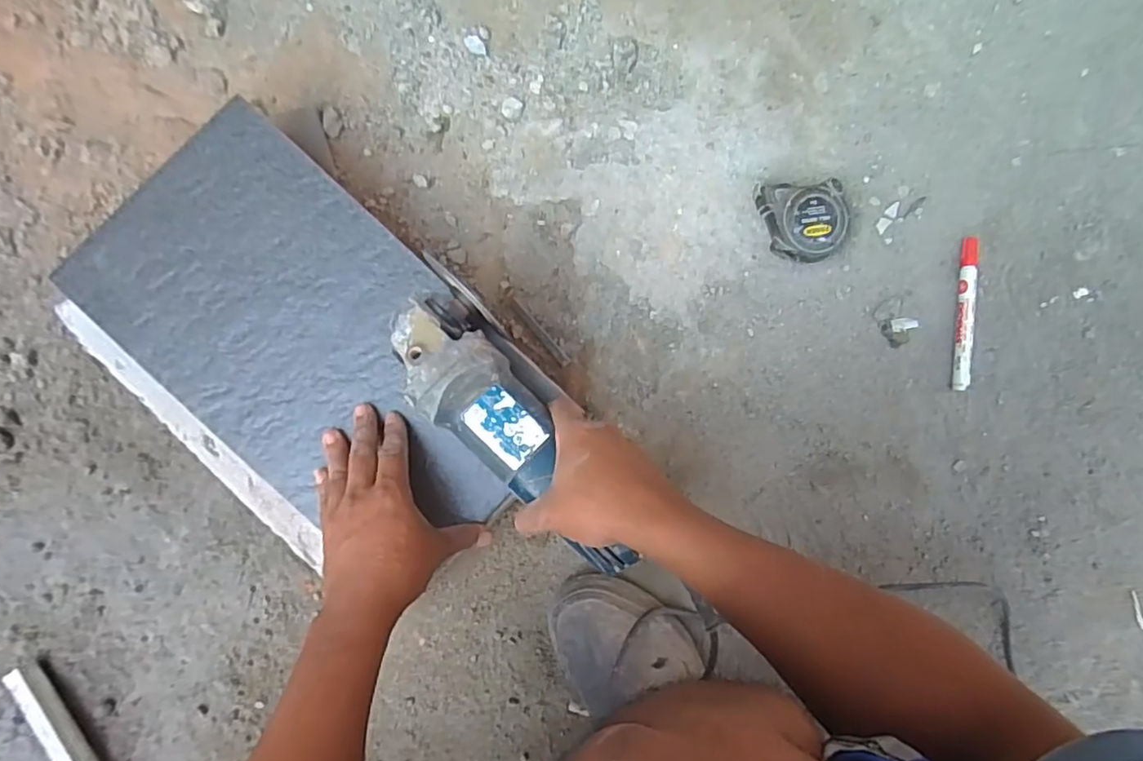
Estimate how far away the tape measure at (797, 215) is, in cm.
55.9
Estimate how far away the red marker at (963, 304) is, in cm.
58.0
